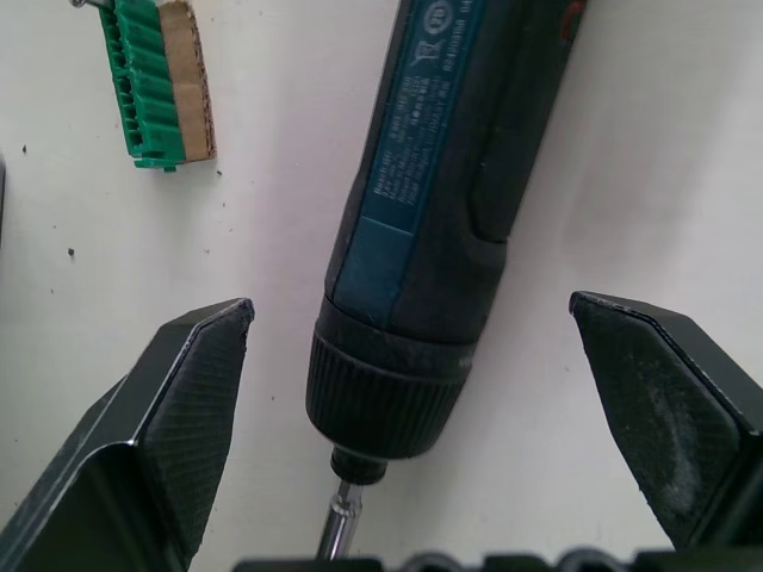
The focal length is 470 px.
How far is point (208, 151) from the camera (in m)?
0.142
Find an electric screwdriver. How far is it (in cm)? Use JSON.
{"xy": [475, 66], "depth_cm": 8.9}
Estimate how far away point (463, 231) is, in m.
0.096
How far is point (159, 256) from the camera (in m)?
0.163
